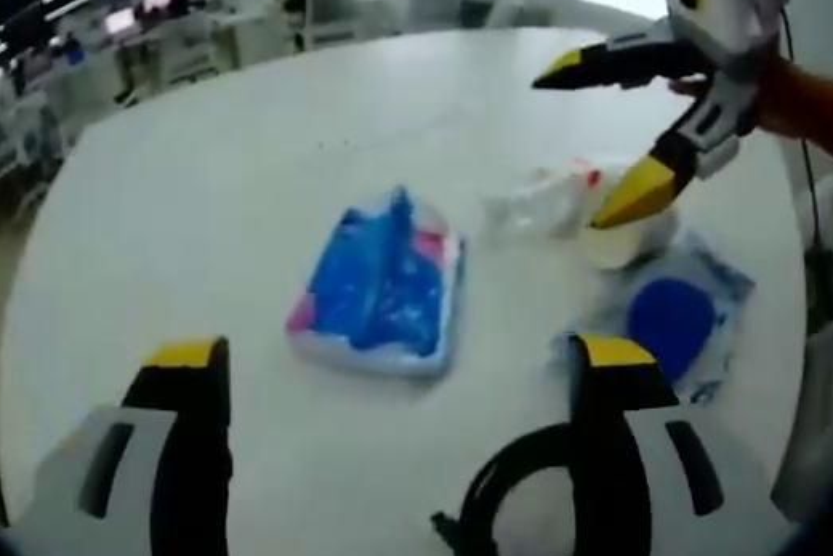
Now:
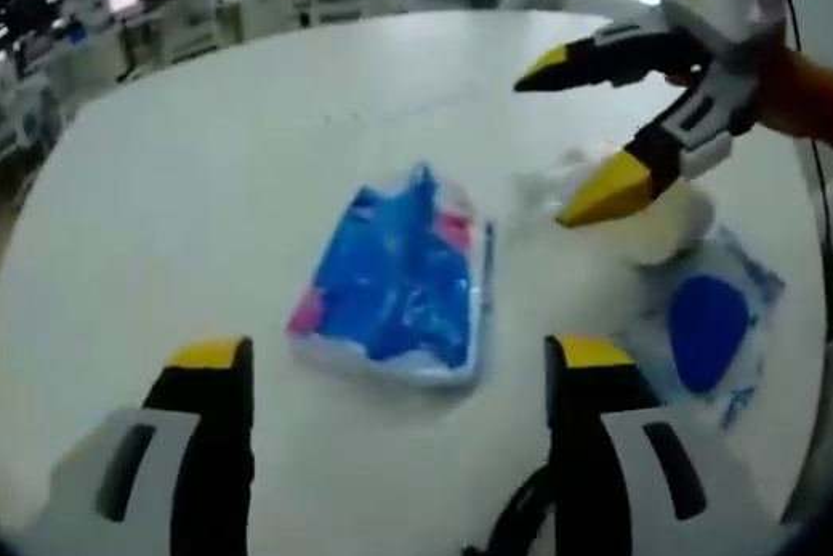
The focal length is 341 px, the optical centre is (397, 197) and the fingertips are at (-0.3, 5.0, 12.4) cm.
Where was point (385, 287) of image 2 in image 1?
[368, 292]
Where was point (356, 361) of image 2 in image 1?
[343, 352]
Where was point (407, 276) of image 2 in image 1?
[387, 283]
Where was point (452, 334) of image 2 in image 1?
[425, 330]
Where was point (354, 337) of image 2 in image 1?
[343, 333]
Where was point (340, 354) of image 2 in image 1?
[331, 347]
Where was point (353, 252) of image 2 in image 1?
[341, 263]
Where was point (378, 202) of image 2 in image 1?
[363, 221]
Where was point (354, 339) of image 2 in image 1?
[342, 335]
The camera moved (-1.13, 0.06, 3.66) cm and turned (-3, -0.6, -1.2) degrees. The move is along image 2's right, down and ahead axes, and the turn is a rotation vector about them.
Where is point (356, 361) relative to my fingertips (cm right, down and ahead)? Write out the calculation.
In image 1: (343, 352)
Lens distortion: small
With the camera's turn undone = (343, 352) rotated by (3, 0.6, 1.2) degrees = (345, 330)
Shift in y = 330 - 361 = -31 px
Pixels from centre = 330 - 197 = 133 px
Depth = (focal length · move down - pixels from centre · move ahead) / shift = (341 · 0.06 - 133 · 3.66) / (-31) = (20.46 - 486.78) / (-31) = -466.32 / (-31) = 15.0 cm
Right of the camera ≈ -2.0 cm
Down from the camera ≈ 7.9 cm
Offset = (right, down, depth) - fingertips = (-2.0, 7.9, 15.0) - (-0.3, 5.0, 12.4) = (-1.7, 2.9, 2.6) cm
If I closed now, would that point be between the fingertips? no
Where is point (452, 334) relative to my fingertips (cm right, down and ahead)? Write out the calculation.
In image 1: (425, 330)
Lens distortion: too large to triangulate
Depth ≈ 16.7 cm
Right of the camera ≈ 2.9 cm
Down from the camera ≈ 7.2 cm
Offset = (right, down, depth) - fingertips = (2.9, 7.2, 16.7) - (-0.3, 5.0, 12.4) = (3.2, 2.2, 4.3) cm
If I closed now, would that point be between the fingertips? no
